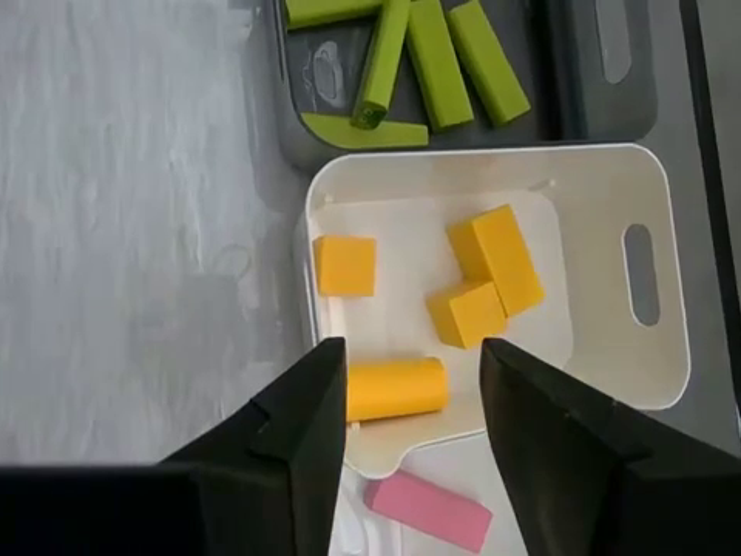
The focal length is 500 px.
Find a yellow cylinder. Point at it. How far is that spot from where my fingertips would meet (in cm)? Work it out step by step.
Where the fingertips would meet: at (409, 366), depth ≈ 10.9 cm
Yellow cylinder: at (395, 388), depth ≈ 27.0 cm
Forward = object depth - fingertip depth = 27.0 - 10.9 = 16.1 cm
Right of the fingertips ≈ 0.8 cm
Down from the fingertips ≈ 3.9 cm
Total distance = sqrt(forward^2 + right^2 + down^2) = sqrt(16.1^2 + 0.8^2 + 3.9^2) = 16.6 cm
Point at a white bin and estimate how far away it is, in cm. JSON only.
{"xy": [639, 362], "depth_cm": 28.6}
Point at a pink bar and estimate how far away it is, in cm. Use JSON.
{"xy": [426, 511], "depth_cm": 28.8}
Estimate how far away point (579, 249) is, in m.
0.323
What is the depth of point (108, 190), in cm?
26.4
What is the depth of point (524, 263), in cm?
29.5
